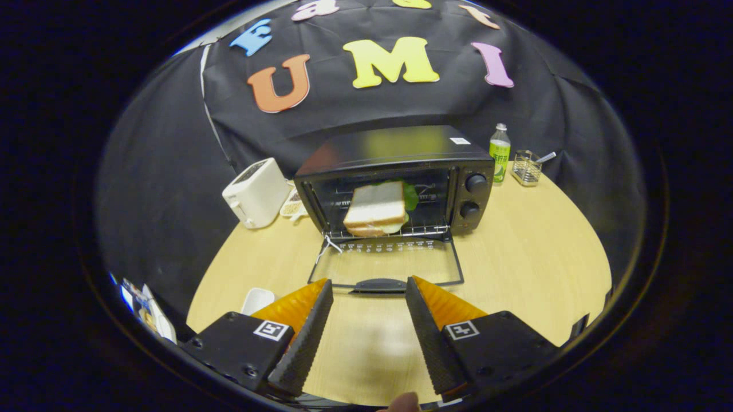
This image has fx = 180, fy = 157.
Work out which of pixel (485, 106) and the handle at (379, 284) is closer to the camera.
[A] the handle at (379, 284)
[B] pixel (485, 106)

[A] the handle at (379, 284)

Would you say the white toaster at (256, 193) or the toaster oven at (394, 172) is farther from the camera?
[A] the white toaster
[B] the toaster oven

[A] the white toaster

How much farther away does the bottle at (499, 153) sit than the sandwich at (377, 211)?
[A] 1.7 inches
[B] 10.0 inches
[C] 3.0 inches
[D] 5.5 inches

[C] 3.0 inches

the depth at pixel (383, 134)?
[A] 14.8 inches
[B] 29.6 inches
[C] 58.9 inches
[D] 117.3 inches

[A] 14.8 inches

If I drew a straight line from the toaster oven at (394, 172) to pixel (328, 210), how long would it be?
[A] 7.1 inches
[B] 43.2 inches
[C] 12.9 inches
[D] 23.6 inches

[A] 7.1 inches

